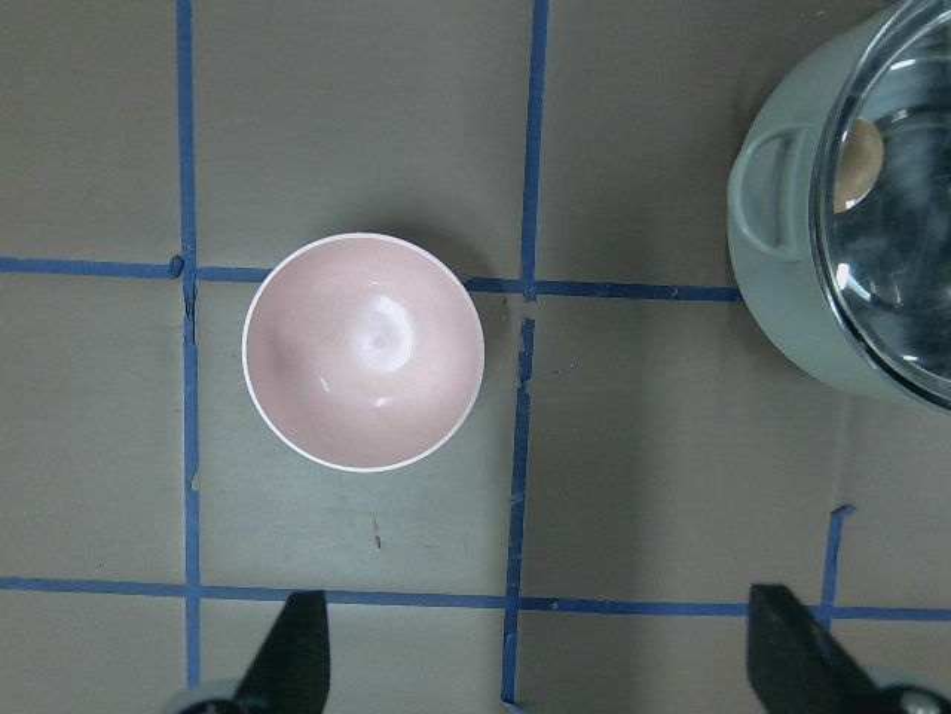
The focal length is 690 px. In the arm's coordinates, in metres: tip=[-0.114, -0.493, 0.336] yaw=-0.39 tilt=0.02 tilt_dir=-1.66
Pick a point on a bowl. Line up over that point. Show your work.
Bowl: pixel (364, 345)
Spot straight below the gripper: (493, 379)
Offset right in the image ≈ -0.091 m
Offset up in the image ≈ 0.025 m
Image right, in the arm's axes = (cos(yaw), sin(yaw)) = (cos(-0.39), sin(-0.39)) = (0.925, -0.380)
Image up, in the arm's axes = (-sin(yaw), cos(yaw)) = (0.380, 0.925)
Move = offset right × image right + offset up × image up = -0.091 × (0.925, -0.380) + 0.025 × (0.380, 0.925) = (-0.075, 0.058) m
Goal = tip + move = (-0.114, -0.493) + (-0.075, 0.058) = (-0.189, -0.435) m
Length of the move = √((-0.075)² + 0.058²) = 0.095 m
Lined up before moving (within 0.02 m)? 0.095 ≥ 0.02, so no
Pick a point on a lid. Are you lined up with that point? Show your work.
Lid: pixel (883, 204)
Spot straight below the gripper: (493, 379)
Offset right in the image ≈ 0.255 m
Offset up in the image ≈ 0.118 m
Image right, in the arm's axes = (cos(yaw), sin(yaw)) = (cos(-0.39), sin(-0.39)) = (0.925, -0.380)
Image up, in the arm's axes = (-sin(yaw), cos(yaw)) = (0.380, 0.925)
Move = offset right × image right + offset up × image up = 0.255 × (0.925, -0.380) + 0.118 × (0.380, 0.925) = (0.281, 0.012) m
Goal = tip + move = (-0.114, -0.493) + (0.281, 0.012) = (0.167, -0.481) m
Length of the move = √(0.281² + 0.012²) = 0.281 m
Lined up (within 0.02 m)? 0.281 ≥ 0.02, so no
